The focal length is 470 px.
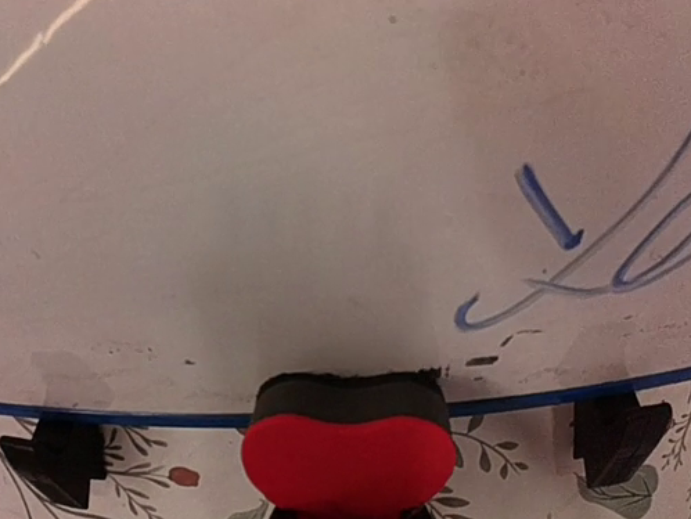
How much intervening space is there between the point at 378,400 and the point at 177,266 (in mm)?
41

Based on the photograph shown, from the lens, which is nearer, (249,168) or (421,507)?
(249,168)

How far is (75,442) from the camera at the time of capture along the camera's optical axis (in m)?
0.107

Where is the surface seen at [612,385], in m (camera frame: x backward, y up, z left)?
(-0.100, -0.030, -0.065)

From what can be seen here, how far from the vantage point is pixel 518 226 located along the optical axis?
2.64 inches

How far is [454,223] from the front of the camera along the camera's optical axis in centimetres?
6.7

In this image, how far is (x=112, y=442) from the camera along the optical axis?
12.4 centimetres

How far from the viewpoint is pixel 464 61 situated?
5.1 cm

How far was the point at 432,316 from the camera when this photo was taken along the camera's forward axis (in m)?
0.080

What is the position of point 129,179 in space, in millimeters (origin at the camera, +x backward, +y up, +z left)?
(-61, 11, 30)

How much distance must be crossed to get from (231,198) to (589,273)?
0.197ft

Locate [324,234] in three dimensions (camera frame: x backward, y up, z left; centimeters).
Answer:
(-6.8, 0.4, 0.3)

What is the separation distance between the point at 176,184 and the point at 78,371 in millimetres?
58

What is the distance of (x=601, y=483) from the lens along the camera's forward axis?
0.101 m

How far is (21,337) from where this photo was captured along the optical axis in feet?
0.273

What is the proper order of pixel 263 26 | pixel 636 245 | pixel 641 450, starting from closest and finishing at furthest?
pixel 263 26
pixel 636 245
pixel 641 450

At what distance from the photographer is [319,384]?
86 millimetres

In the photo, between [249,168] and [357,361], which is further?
[357,361]

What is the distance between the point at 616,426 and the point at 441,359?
49 millimetres

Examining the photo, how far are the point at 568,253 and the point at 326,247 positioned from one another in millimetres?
39

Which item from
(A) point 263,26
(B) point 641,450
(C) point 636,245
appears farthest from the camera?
(B) point 641,450

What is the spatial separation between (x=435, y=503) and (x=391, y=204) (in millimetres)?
97

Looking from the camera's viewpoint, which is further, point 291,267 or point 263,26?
point 291,267
